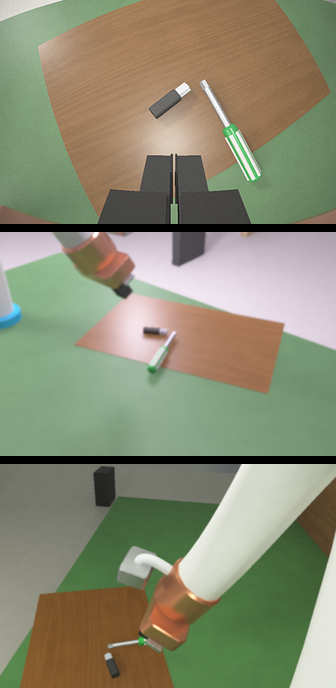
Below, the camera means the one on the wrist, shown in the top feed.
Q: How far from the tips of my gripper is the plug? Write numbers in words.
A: twelve centimetres
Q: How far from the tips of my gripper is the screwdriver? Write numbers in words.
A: twelve centimetres
